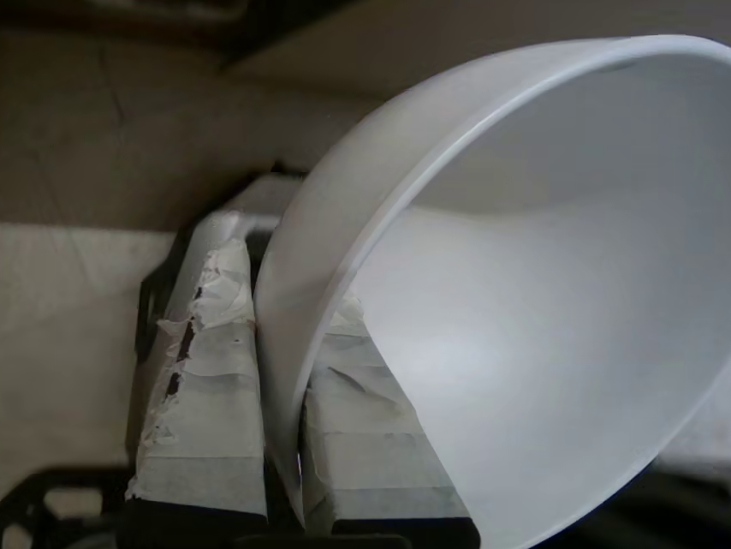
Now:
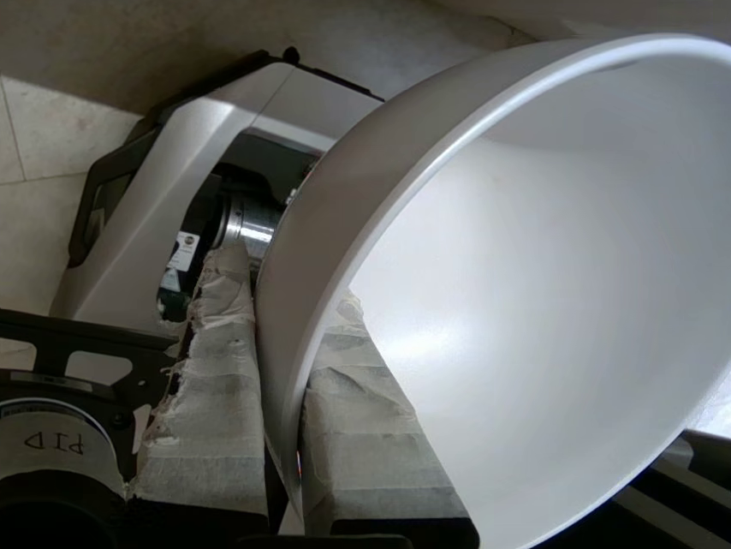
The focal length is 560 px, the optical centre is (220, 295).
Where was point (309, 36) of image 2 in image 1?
[294, 147]
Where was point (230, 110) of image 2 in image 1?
[238, 216]
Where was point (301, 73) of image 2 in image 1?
[287, 177]
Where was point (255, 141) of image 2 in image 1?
[262, 236]
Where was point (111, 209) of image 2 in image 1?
[163, 309]
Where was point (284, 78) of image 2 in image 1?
[273, 185]
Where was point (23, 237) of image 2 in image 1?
[103, 347]
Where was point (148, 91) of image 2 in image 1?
[177, 216]
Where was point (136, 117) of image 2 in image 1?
[172, 237]
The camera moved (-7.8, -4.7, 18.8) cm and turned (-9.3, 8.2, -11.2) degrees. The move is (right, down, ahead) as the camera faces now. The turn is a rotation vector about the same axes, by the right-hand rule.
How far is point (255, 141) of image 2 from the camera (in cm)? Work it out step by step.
Same point in image 1: (262, 236)
Lens distortion: small
With the camera's turn undone = (262, 236) rotated by (9.3, -8.2, 11.2) degrees = (202, 144)
Parallax in x = 202 - 255 = -53 px
Pixels from centre = 202 - 220 = -18 px
Depth = (focal length · move right - pixels from centre · move ahead) / parallax = (560 · (-7.8) - (-18) · 18.8) / (-53) = (-4368 - (-338.4)) / (-53) = -4029.6 / (-53) = 76.0 cm
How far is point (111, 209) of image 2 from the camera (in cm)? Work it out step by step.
Same point in image 1: (163, 309)
Lens distortion: small
With the camera's turn undone = (163, 309) rotated by (9.3, -8.2, 11.2) degrees = (87, 197)
Parallax in x = 87 - 111 = -24 px
Pixels from centre = 87 - 220 = -133 px
Depth = (focal length · move right - pixels from centre · move ahead) / parallax = (560 · (-7.8) - (-133) · 18.8) / (-24) = (-4368 - (-2500.4)) / (-24) = -1867.6 / (-24) = 77.8 cm
